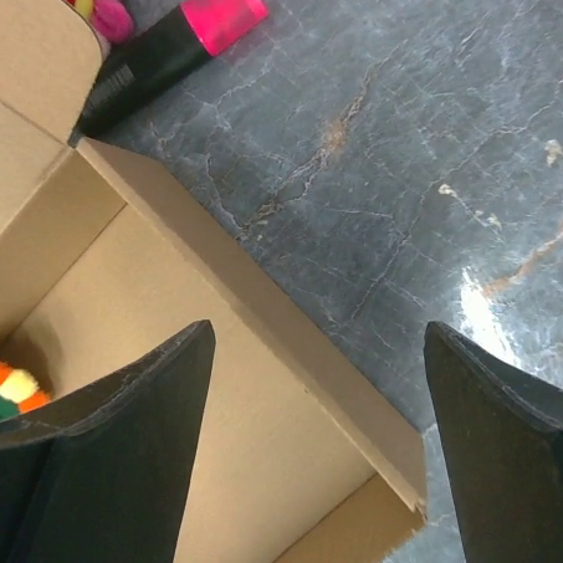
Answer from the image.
<question>To slide the lid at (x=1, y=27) toward the centre of the photo, which side of it should you push on, left or right?
a) left
b) right</question>
<answer>a) left</answer>
<question>Would the test x < width / 2 evaluate to true for the lid?
a) yes
b) no</question>
<answer>a) yes</answer>
